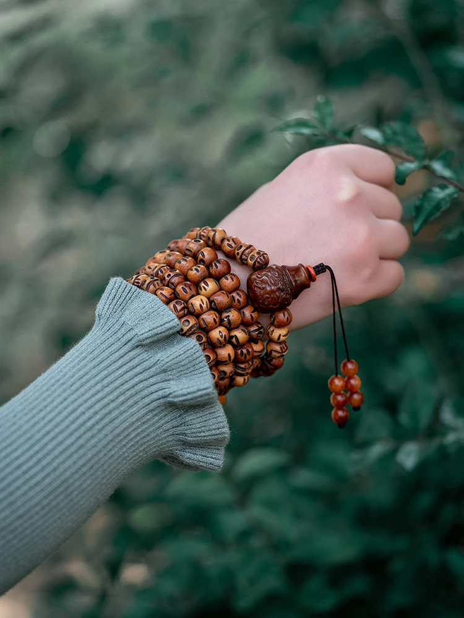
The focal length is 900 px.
Who's closer to the camera, the point at (249, 501) or the point at (291, 204)? The point at (291, 204).
Determine whether the point at (376, 398) or the green leaf at (299, 127) is closer to the camera. The green leaf at (299, 127).
Is the point at (77, 55) farther from the camera than the beaded bracelet at (239, 310), or is it the other way around? The point at (77, 55).
Find the real distance, not the image one, between the beaded bracelet at (239, 310) and the green leaf at (299, 127). Report lengths in centimeters. 10.1 centimetres.
How far is the point at (291, 204) located from the point at (376, 398) (centimeters)? 17.3 centimetres.
